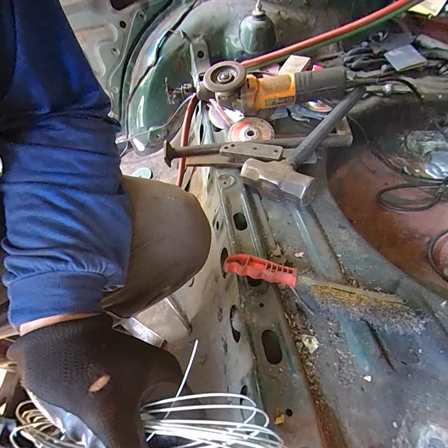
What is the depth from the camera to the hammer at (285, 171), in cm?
52.3
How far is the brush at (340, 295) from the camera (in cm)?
34.0
